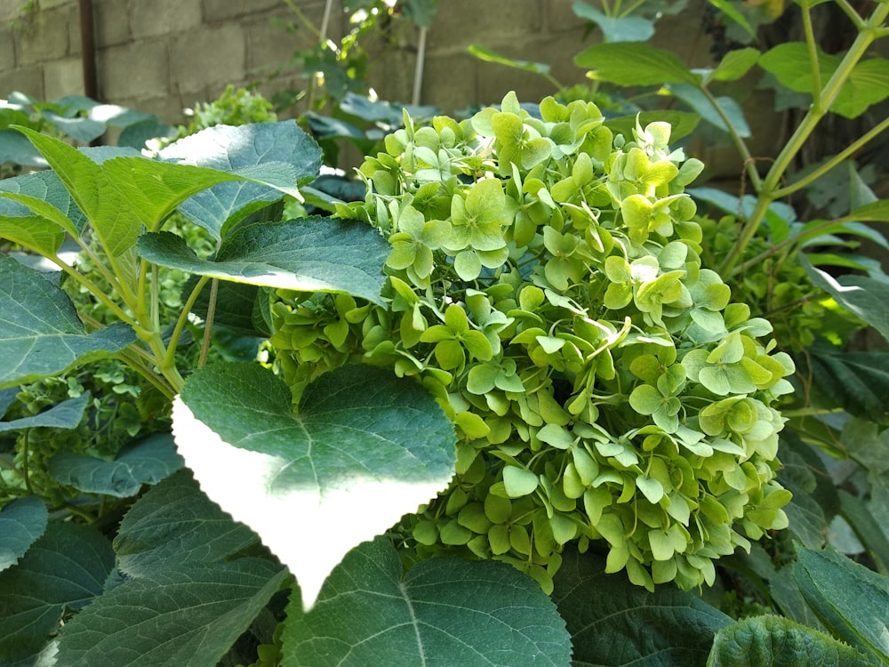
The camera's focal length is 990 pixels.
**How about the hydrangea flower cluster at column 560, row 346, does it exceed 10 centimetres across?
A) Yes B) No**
A

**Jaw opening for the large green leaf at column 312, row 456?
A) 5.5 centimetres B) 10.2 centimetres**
B

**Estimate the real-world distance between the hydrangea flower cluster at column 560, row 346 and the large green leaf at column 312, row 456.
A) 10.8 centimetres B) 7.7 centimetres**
A

